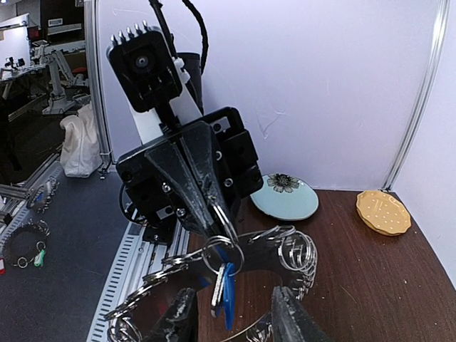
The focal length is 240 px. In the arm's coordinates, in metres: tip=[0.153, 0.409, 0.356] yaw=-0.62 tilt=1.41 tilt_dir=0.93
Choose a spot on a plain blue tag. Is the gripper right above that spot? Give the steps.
Plain blue tag: at (229, 288)
Going straight down, the gripper lands at: (234, 298)
Offset right in the image ≈ -0.002 m
Offset up in the image ≈ 0.003 m
Image right, in the arm's axes = (cos(yaw), sin(yaw)) = (cos(-0.62), sin(-0.62)) = (0.814, -0.581)
Image up, in the arm's axes = (-sin(yaw), cos(yaw)) = (0.581, 0.814)
Move = offset right × image right + offset up × image up = -0.002 × (0.814, -0.581) + 0.003 × (0.581, 0.814) = (0.000, 0.004) m
Target = tip + move = (0.153, 0.409) + (0.000, 0.004) = (0.153, 0.413) m
Length of the move = √(0.000² + 0.004²) = 0.004 m
Lined up (within 0.02 m)? 0.004 < 0.02, so yes
